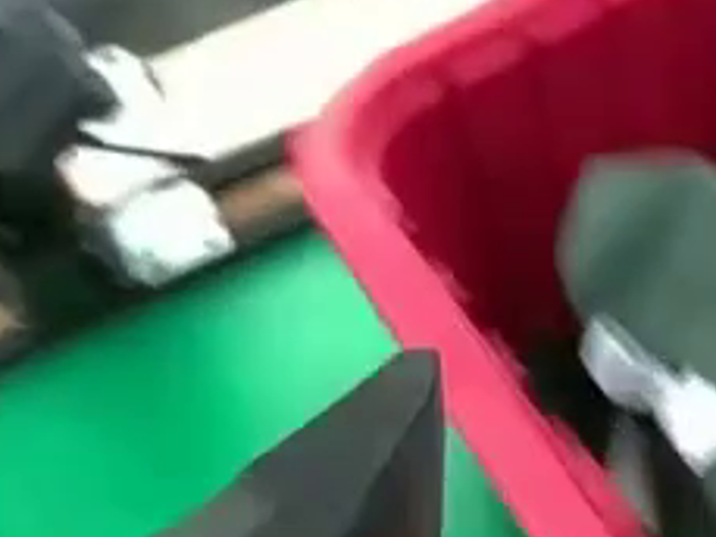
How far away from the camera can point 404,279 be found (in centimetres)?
29.6

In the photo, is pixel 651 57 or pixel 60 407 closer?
pixel 651 57

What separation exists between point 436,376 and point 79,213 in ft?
1.513

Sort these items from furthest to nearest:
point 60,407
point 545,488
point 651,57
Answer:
point 60,407
point 651,57
point 545,488

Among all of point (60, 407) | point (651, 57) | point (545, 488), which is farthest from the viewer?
point (60, 407)

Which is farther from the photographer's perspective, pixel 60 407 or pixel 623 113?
pixel 60 407

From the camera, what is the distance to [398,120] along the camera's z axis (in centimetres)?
35.1

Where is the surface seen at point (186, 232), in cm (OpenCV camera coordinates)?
(-9.0, -2.0, 56.6)

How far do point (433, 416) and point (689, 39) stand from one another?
330 millimetres

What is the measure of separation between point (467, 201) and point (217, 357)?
0.205 meters

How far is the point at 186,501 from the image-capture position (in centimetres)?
49.6

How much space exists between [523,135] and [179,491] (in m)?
0.245

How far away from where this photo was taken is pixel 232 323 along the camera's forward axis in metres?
0.556

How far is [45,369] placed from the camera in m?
0.562

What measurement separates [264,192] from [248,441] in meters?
0.158

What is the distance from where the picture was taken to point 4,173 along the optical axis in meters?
0.471

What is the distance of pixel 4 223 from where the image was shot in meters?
0.516

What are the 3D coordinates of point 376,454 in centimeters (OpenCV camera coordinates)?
(0.2, 1.4, 8.0)

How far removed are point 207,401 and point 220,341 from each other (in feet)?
0.116

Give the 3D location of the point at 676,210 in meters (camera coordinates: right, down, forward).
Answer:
(0.082, -0.015, 0.251)

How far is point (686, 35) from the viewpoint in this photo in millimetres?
384

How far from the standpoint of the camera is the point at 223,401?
1.727ft

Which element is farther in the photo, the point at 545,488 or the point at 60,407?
the point at 60,407
